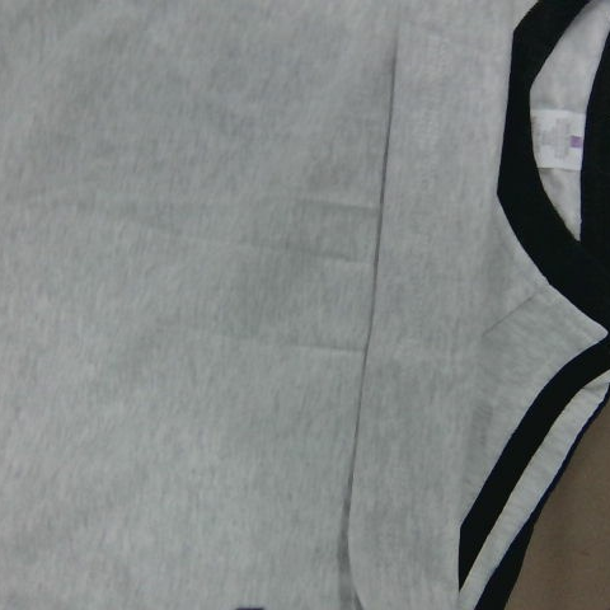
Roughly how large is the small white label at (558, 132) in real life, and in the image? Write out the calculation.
Real span ≈ 2.5 cm
Opposite edges: (558, 109), (558, 168)
Span in pixels = 168 - 109 = 59 px
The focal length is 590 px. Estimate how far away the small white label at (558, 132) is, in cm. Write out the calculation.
Depth = focal length × real span / span in pixels = 590 × 2.5 / 59 = 25.0 cm
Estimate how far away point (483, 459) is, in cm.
24.1
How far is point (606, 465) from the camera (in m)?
0.238
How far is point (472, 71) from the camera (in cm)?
25.5
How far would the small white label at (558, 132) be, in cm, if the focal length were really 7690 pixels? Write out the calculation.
Depth = focal length × real span / span in pixels = 7690 × 2.5 / 59 = 325.8 cm
